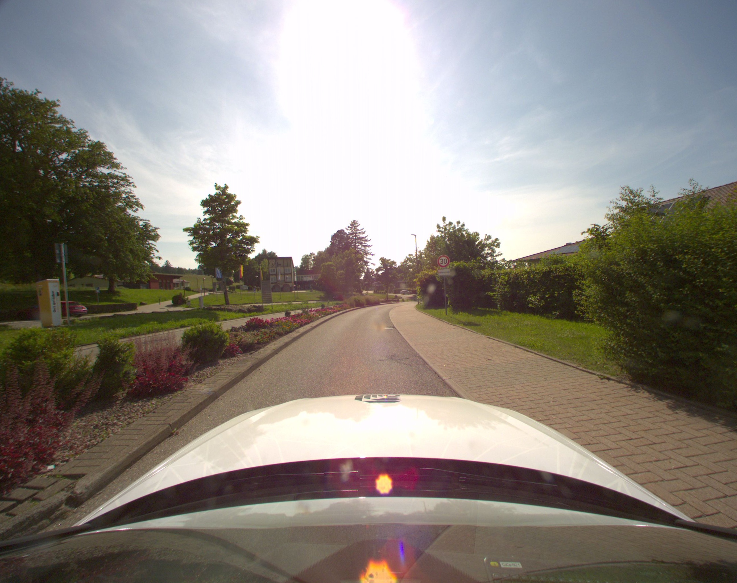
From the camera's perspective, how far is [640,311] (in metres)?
3.44

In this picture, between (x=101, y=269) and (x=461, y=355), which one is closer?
(x=461, y=355)

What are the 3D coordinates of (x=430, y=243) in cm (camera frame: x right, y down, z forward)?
(595, -474, 2875)

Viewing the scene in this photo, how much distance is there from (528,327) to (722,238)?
6.39 m

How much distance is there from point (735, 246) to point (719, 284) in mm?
384

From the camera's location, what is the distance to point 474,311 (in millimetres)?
13907

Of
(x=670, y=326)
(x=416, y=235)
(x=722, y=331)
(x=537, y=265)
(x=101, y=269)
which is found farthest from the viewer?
(x=101, y=269)

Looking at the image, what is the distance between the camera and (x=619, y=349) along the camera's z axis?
151 inches

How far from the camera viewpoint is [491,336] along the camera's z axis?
7.66 meters

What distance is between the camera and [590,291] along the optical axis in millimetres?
4110

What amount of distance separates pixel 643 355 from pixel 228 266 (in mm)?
24896

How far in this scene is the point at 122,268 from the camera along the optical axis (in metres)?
30.9

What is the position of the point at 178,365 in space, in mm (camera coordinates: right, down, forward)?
(-3374, 1284, 4773)

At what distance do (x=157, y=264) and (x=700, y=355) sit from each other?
53.2 metres

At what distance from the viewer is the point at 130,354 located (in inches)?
160

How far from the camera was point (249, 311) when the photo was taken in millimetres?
21370

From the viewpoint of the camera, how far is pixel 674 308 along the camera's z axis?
3.11m

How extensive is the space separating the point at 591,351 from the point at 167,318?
58.7 feet

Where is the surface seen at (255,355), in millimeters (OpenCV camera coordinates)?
(-2755, 1515, 6450)

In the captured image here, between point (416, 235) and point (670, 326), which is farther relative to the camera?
point (416, 235)

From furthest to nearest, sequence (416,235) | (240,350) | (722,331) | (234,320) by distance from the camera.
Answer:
(416,235) → (234,320) → (240,350) → (722,331)

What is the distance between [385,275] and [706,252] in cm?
5679

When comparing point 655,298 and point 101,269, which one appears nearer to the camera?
point 655,298
